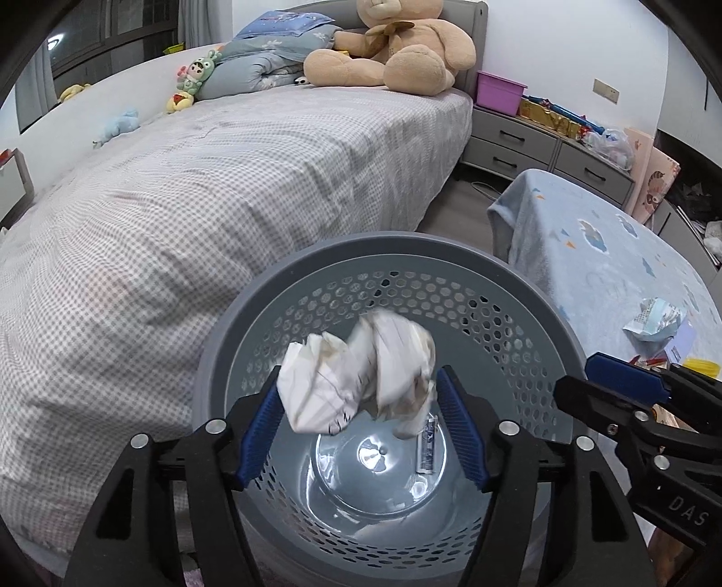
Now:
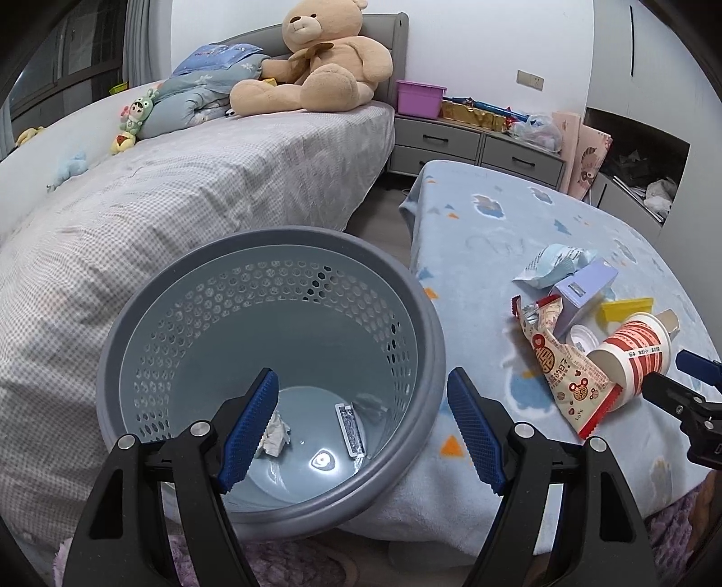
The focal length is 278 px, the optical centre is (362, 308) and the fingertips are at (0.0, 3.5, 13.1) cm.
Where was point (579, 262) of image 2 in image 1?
[677, 323]
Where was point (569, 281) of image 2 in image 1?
[672, 345]
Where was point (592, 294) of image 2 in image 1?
[684, 358]
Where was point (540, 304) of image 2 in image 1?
[649, 363]
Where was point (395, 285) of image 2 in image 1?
[549, 326]
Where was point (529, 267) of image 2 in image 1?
[637, 318]
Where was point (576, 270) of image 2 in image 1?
[675, 332]
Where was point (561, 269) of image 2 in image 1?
[666, 331]
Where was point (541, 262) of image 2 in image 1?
[650, 318]
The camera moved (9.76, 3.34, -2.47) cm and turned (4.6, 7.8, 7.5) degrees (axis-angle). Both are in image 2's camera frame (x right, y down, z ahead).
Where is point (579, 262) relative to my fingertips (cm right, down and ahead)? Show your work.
Match in image 1: (677, 323)
Lens distortion: too large to triangulate
Depth: about 22.0 cm
Right of the camera: about 22.4 cm
Down from the camera: about -4.8 cm
From the fingertips = (right, down, depth) - fingertips = (22.4, -4.8, 22.0) - (0.0, 3.5, 13.1) = (22.4, -8.3, 8.9) cm
Between the fingers? no
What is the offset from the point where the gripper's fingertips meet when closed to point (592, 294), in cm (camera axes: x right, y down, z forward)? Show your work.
Match in image 1: (684, 358)
Lens distortion: too large to triangulate
Depth: about 18.9 cm
Right of the camera: about 21.0 cm
Down from the camera: about -1.2 cm
From the fingertips = (right, down, depth) - fingertips = (21.0, -1.2, 18.9) - (0.0, 3.5, 13.1) = (21.0, -4.7, 5.8) cm
Between the fingers? no
